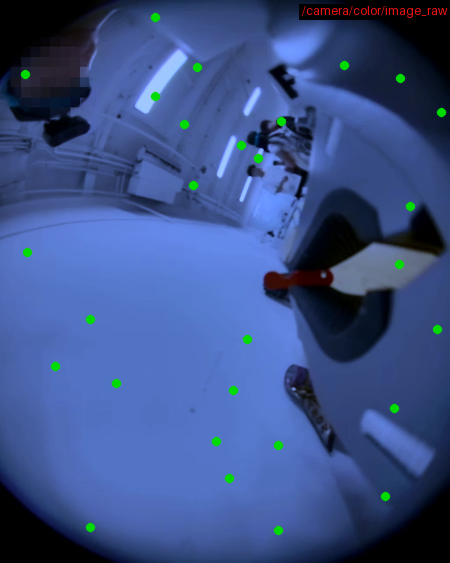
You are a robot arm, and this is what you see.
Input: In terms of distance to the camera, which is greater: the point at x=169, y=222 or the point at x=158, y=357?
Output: The point at x=169, y=222
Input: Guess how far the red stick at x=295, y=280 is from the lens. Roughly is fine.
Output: About 4 inches
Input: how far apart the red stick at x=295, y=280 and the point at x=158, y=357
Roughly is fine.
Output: About 10 inches
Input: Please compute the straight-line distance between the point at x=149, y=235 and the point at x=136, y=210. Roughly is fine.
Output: About 45 inches
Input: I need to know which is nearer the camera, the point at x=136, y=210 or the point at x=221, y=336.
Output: The point at x=221, y=336
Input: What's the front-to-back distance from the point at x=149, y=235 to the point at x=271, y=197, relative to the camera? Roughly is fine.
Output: About 168 inches
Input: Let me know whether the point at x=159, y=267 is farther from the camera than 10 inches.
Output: Yep
